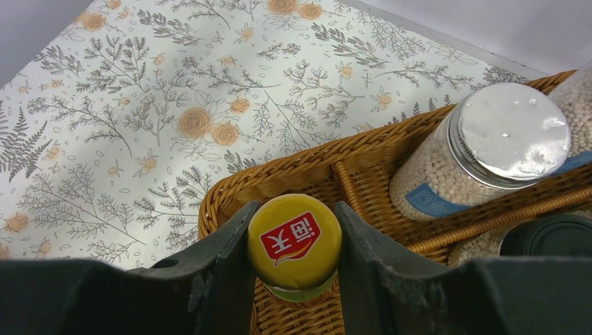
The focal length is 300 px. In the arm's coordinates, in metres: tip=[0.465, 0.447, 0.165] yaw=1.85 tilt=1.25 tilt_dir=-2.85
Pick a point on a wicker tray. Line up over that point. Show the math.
Wicker tray: pixel (279, 174)
Going straight down, the gripper lands at: (306, 248)
Offset right in the image: about -0.020 m
Offset up in the image: about 0.053 m
Image right, in the arm's axes = (cos(yaw), sin(yaw)) = (cos(1.85), sin(1.85)) = (-0.276, 0.961)
Image up, in the arm's axes = (-sin(yaw), cos(yaw)) = (-0.961, -0.276)
Move = offset right * image right + offset up * image up = -0.020 * (-0.276, 0.961) + 0.053 * (-0.961, -0.276) = (-0.045, -0.034) m
New position = tip + move = (0.465, 0.447) + (-0.045, -0.034) = (0.420, 0.413) m
Length of the move = sqrt((-0.045)^2 + (-0.034)^2) = 0.056 m
Lined up before moving (within 0.02 m)? 0.056 >= 0.02, so no
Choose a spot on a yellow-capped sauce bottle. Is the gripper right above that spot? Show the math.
Yellow-capped sauce bottle: pixel (294, 240)
Going straight down, the gripper lands at: (306, 248)
Offset right in the image: about 0.002 m
Offset up in the image: about -0.022 m (measured parallel to the ground, though from here the point appears above the landing spot)
Image right, in the arm's axes = (cos(yaw), sin(yaw)) = (cos(1.85), sin(1.85)) = (-0.276, 0.961)
Image up, in the arm's axes = (-sin(yaw), cos(yaw)) = (-0.961, -0.276)
Move = offset right * image right + offset up * image up = 0.002 * (-0.276, 0.961) + (-0.022) * (-0.961, -0.276) = (0.021, 0.008) m
New position = tip + move = (0.465, 0.447) + (0.021, 0.008) = (0.486, 0.455) m
Length of the move = sqrt(0.021^2 + 0.008^2) = 0.022 m
Lined up (within 0.02 m)? 0.022 >= 0.02, so no
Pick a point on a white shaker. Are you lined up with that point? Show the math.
White shaker: pixel (513, 128)
Going straight down, the gripper lands at: (306, 248)
Offset right in the image: about 0.113 m
Offset up in the image: about 0.038 m
Image right, in the arm's axes = (cos(yaw), sin(yaw)) = (cos(1.85), sin(1.85)) = (-0.276, 0.961)
Image up, in the arm's axes = (-sin(yaw), cos(yaw)) = (-0.961, -0.276)
Move = offset right * image right + offset up * image up = 0.113 * (-0.276, 0.961) + 0.038 * (-0.961, -0.276) = (-0.068, 0.098) m
New position = tip + move = (0.465, 0.447) + (-0.068, 0.098) = (0.397, 0.545) m
Length of the move = sqrt((-0.068)^2 + 0.098^2) = 0.119 m
Lined up (within 0.02 m)? 0.119 >= 0.02, so no
